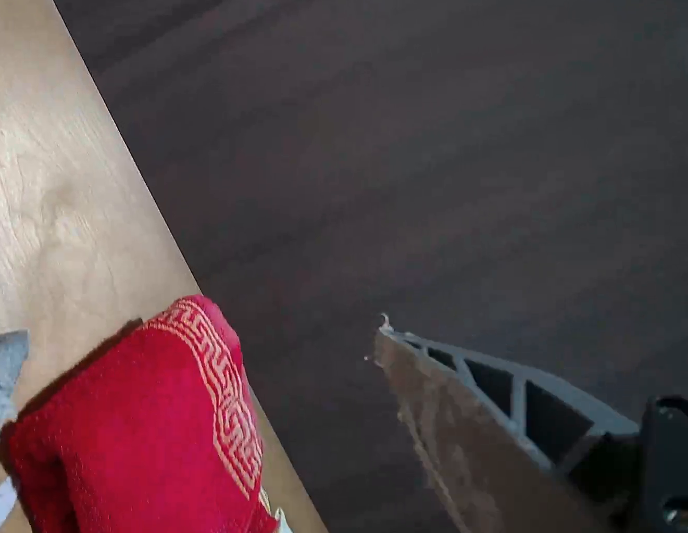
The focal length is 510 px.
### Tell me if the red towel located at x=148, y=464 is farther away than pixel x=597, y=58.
No

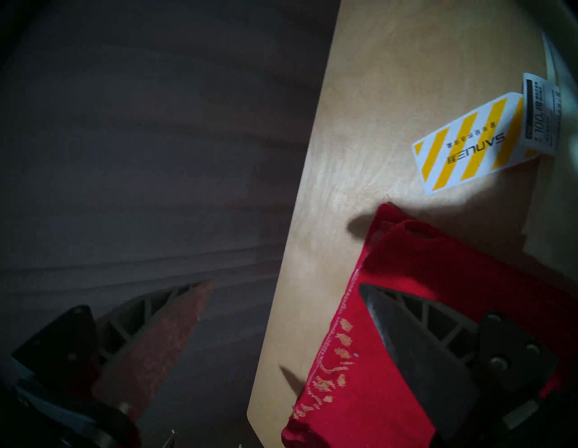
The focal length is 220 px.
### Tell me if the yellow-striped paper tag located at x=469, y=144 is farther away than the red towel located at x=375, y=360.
No

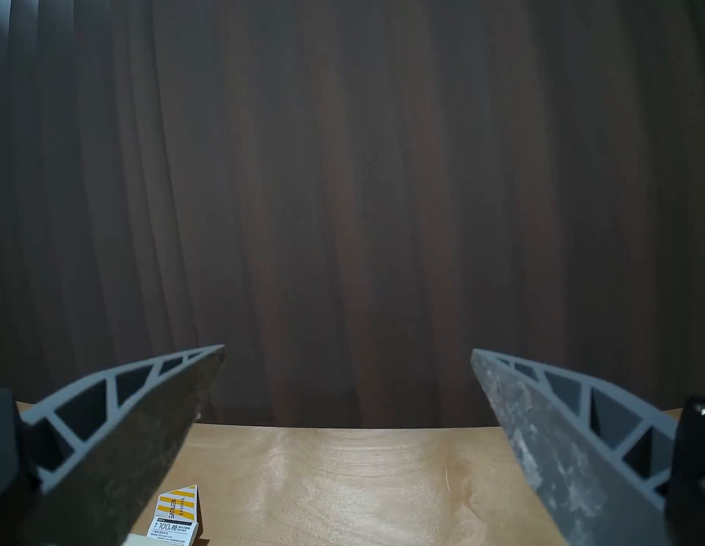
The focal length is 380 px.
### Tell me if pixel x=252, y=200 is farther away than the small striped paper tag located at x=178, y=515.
Yes

